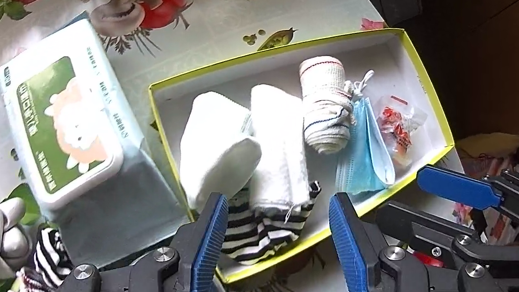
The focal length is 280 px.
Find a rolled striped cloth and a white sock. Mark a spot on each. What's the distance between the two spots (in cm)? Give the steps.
Rolled striped cloth: at (325, 101), depth: about 21.7 cm
White sock: at (218, 151), depth: about 16.1 cm
Gap across the image: about 8.0 cm
Depth gap = 21.7 - 16.1 = 5.6 cm
Distance = sqrt(gap across the image^2 + depth gap^2) = sqrt(8.0^2 + 5.6^2) = 9.8 cm
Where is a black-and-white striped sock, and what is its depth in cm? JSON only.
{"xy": [264, 233], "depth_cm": 19.2}
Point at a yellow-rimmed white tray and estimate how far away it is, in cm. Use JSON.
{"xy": [423, 80], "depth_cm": 29.4}
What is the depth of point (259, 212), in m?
0.200
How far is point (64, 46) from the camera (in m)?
0.147
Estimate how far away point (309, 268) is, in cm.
22.5
